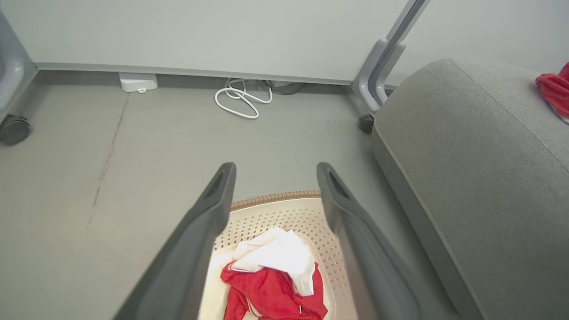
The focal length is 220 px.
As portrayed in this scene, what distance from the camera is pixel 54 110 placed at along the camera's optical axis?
50.1 centimetres

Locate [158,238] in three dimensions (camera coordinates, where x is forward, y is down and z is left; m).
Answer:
(0.401, 0.159, 0.235)

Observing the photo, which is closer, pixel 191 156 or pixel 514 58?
pixel 191 156

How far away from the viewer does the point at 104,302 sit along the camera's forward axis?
325 mm

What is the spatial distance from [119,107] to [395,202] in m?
0.78

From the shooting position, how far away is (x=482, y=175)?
342 mm

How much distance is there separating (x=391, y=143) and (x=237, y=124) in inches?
16.13

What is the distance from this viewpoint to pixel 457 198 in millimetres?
378

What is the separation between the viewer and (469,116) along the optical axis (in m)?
0.37

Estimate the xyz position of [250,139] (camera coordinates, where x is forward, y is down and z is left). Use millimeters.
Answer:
(600, -37, 91)

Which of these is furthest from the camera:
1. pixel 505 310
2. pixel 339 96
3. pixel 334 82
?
pixel 339 96

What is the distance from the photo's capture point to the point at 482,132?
0.35 meters

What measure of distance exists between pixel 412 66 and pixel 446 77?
1.412 feet

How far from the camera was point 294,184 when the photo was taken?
54.8 centimetres

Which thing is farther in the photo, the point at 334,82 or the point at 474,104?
the point at 334,82

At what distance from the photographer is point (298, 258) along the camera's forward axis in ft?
1.12

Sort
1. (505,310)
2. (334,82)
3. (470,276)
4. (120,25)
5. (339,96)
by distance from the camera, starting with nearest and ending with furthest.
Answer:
1. (505,310)
2. (470,276)
3. (120,25)
4. (334,82)
5. (339,96)

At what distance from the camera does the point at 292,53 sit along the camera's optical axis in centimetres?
63.1

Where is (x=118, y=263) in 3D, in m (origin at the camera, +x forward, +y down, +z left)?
(0.362, 0.190, 0.285)

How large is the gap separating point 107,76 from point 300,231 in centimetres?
68.7

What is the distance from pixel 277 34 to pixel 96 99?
1.667 feet

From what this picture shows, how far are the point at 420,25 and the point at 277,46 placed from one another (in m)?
0.45

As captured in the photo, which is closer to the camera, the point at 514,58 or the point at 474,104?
the point at 474,104
